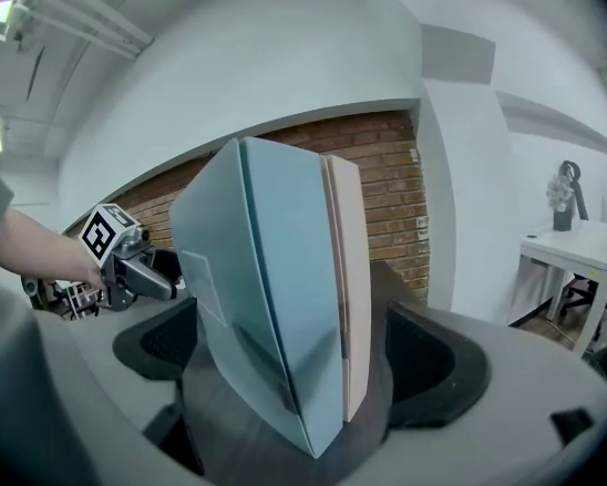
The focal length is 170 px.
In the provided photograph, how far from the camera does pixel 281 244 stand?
0.08m

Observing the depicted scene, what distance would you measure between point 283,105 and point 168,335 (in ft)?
2.49

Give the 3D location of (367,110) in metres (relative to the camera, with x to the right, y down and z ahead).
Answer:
(0.276, -0.542, 0.553)

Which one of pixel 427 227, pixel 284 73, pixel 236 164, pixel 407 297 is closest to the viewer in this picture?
pixel 236 164

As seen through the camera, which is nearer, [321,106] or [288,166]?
[288,166]

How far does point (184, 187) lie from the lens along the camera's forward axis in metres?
0.82

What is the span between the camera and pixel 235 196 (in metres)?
0.07

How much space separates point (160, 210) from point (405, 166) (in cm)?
144.0

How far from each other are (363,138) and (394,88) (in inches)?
10.00

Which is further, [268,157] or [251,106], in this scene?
[251,106]

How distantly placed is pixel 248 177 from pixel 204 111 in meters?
0.90

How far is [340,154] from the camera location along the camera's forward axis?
0.68 metres

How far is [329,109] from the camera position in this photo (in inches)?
20.98

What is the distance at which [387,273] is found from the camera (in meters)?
0.60

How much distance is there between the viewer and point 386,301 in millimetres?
436

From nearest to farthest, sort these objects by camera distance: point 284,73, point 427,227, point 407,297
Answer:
point 407,297, point 284,73, point 427,227

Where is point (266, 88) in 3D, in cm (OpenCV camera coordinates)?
(-14.8, -65.0, 52.5)

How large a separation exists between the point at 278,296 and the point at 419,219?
81.9 cm

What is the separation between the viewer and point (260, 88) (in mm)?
527

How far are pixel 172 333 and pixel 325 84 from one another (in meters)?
0.81

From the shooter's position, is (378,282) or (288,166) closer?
(288,166)

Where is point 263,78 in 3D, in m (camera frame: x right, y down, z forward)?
(-0.166, -0.711, 0.514)

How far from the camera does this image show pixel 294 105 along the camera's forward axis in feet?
1.75
